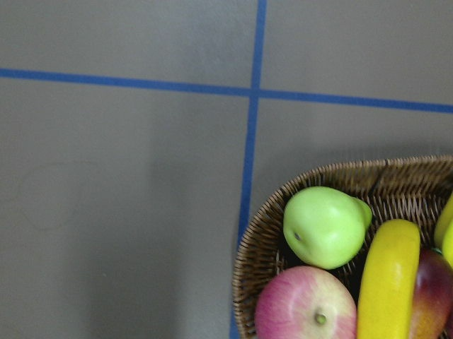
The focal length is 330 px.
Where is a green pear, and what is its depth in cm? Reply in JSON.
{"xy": [323, 226], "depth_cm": 26.8}
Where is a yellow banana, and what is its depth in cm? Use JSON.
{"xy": [386, 282], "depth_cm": 25.9}
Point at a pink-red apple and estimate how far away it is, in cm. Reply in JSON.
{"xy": [305, 307], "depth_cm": 25.5}
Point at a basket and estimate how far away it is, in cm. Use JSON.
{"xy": [333, 172], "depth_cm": 30.7}
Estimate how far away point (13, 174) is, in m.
0.333
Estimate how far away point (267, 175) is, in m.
0.347
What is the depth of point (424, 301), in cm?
27.2
